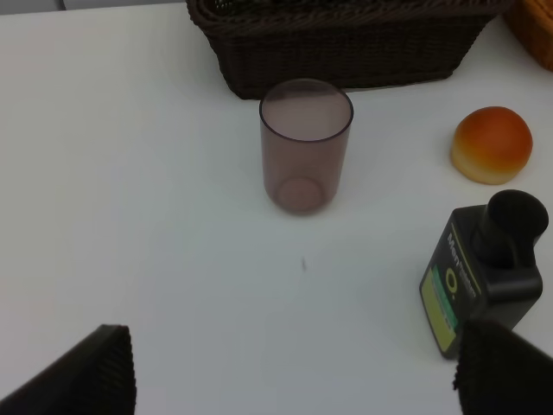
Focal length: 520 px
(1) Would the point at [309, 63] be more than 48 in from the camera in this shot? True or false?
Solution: False.
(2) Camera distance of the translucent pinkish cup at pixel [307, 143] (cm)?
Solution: Maybe 35.3 cm.
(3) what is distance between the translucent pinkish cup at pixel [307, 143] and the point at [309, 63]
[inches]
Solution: I'd say 6.3 in.
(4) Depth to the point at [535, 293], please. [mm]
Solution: The camera is 275 mm from the point at [535, 293].
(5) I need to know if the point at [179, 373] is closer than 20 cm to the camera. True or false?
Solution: False.
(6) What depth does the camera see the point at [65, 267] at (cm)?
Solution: 39.7 cm, roughly.
